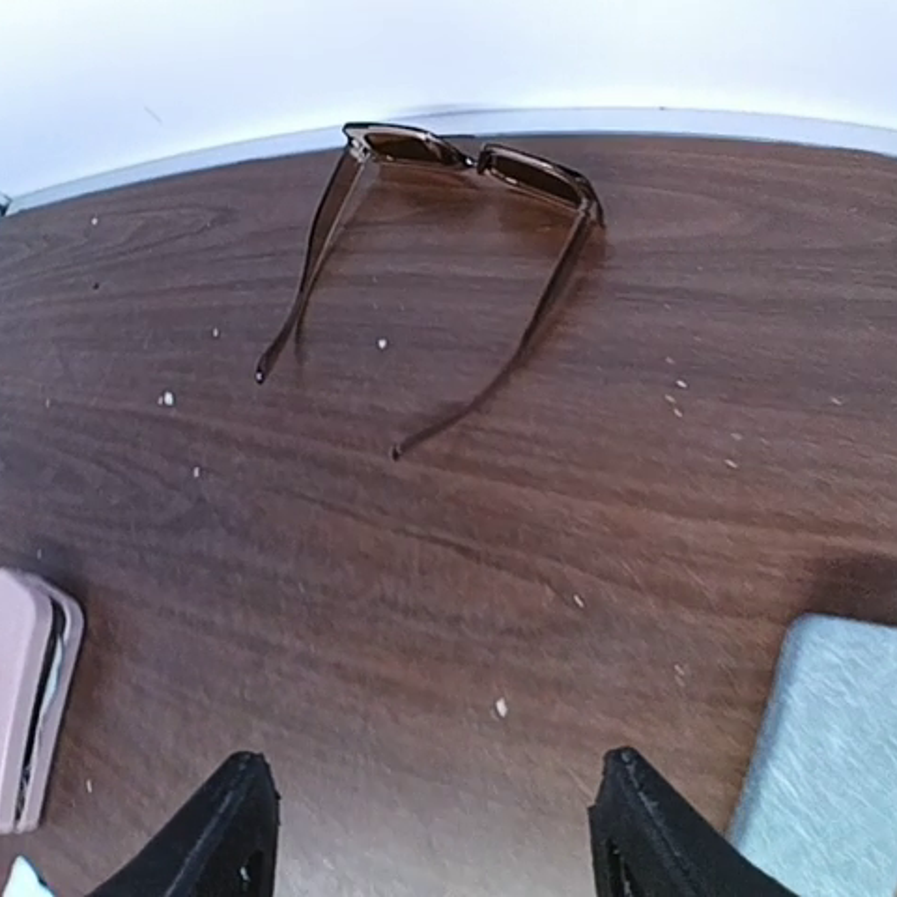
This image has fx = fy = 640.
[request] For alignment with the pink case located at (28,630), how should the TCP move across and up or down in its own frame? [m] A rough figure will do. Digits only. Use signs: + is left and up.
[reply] [0.22, -0.13]
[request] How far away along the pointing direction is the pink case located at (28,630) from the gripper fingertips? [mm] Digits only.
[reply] 166
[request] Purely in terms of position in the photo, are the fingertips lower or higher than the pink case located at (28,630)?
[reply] lower
